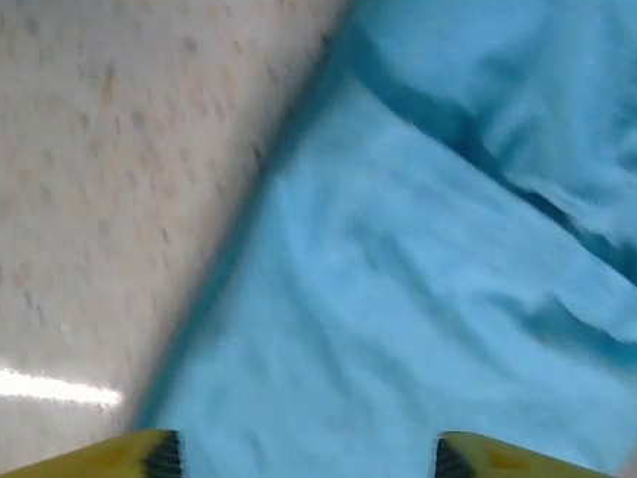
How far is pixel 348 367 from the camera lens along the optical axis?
0.20 metres

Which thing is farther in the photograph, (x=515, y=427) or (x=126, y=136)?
(x=515, y=427)

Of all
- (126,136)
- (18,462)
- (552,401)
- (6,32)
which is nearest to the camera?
(6,32)

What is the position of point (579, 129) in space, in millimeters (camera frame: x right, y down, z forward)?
(94, -39, 208)

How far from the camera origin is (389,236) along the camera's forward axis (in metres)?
0.18

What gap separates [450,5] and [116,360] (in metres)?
0.15

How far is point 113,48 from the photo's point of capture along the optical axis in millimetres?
139

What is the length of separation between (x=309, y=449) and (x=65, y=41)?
0.16m

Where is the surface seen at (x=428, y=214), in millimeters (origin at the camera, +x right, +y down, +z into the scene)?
(35, -8, 185)

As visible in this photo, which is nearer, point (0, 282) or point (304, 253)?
point (0, 282)

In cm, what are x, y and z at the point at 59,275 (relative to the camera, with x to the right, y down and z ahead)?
(-7.2, 1.0, 15.4)

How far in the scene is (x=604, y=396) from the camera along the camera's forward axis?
10.29 inches

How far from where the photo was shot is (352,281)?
0.19 m

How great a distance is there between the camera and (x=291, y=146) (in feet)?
0.54

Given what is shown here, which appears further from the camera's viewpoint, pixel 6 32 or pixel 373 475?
pixel 373 475

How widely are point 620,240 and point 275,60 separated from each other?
17.6 cm

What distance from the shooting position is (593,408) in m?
0.26

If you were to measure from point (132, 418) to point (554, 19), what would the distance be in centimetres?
18.8

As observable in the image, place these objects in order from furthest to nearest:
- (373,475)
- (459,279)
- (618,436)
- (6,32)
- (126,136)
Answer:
(618,436) → (373,475) → (459,279) → (126,136) → (6,32)

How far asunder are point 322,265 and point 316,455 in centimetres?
7.8

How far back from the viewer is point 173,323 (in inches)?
6.96

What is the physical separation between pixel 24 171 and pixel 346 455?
0.504 ft

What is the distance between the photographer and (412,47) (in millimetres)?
174
